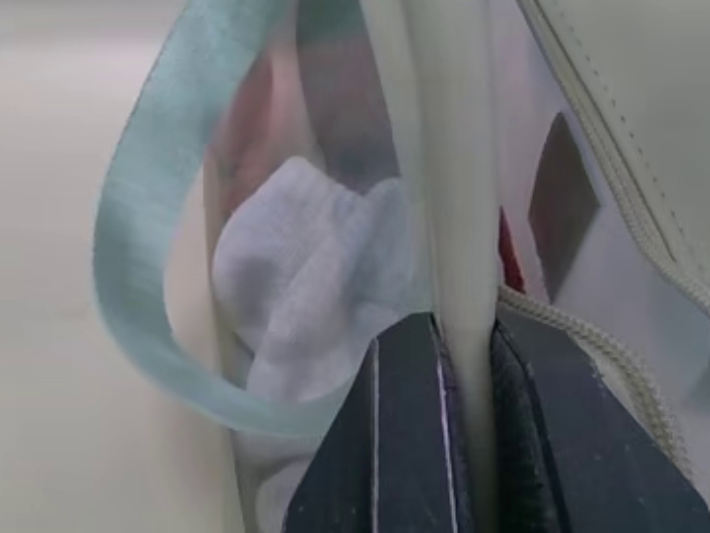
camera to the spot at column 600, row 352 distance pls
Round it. 3 inches
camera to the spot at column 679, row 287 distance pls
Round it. 4 inches
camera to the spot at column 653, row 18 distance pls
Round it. 5 inches
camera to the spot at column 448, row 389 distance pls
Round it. 3 inches
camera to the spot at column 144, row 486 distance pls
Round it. 8 inches
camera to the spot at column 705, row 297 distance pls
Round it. 4 inches
